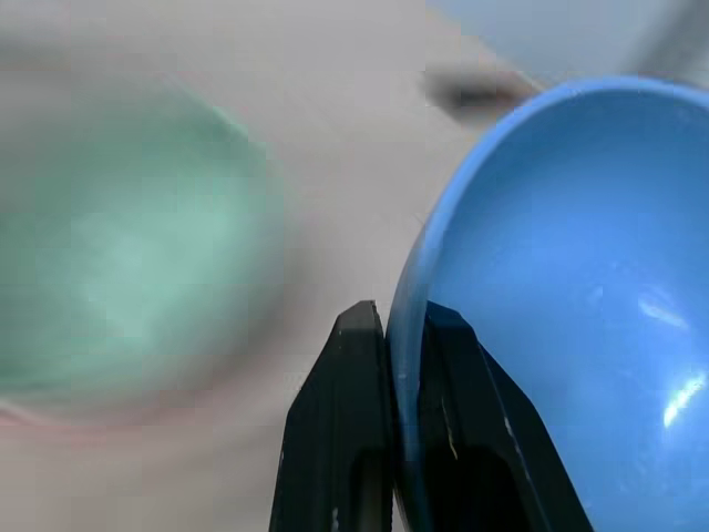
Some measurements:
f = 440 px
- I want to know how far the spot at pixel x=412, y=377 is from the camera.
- 6.9 cm
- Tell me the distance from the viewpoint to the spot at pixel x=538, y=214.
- 11.8 cm
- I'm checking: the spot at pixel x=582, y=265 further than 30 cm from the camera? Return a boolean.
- false
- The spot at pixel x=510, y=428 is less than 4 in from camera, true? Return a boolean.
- true
